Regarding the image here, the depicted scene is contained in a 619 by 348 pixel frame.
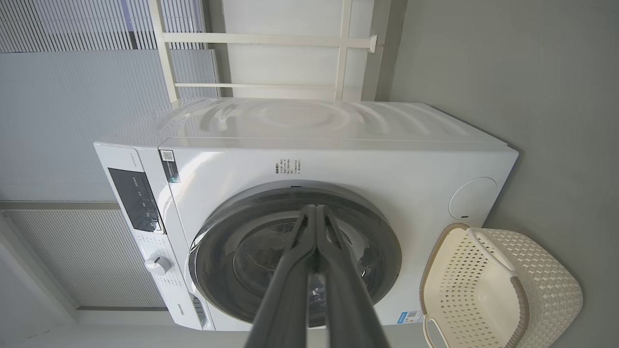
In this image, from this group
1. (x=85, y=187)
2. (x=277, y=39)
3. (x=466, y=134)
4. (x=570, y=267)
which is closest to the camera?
(x=570, y=267)

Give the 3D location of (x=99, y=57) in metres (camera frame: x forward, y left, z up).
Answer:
(0.900, 0.819, 0.449)

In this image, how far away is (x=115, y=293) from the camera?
141.4 cm

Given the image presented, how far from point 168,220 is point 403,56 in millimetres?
875

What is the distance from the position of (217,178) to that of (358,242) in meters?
0.29

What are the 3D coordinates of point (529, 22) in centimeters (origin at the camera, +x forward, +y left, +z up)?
(39.9, -39.5, 26.4)

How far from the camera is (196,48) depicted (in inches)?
34.62

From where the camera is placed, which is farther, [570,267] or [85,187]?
[85,187]

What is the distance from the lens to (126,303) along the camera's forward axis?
1461 mm

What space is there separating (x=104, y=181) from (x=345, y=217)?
1292mm

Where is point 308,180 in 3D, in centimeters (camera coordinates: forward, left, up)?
(41.5, -0.1, -1.5)

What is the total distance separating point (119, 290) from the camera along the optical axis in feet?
4.61

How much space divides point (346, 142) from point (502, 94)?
339 mm

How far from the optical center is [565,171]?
0.35 meters

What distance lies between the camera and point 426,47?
71.0 cm

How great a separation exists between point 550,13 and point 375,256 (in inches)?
20.15

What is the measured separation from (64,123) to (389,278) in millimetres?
1413

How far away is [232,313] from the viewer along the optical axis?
0.53 metres

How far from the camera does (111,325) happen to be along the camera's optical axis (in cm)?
142.4

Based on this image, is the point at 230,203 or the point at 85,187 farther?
the point at 85,187

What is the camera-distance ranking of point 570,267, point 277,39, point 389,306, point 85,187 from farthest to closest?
1. point 85,187
2. point 277,39
3. point 389,306
4. point 570,267

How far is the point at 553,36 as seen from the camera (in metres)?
0.36

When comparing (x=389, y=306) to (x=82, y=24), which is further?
(x=82, y=24)
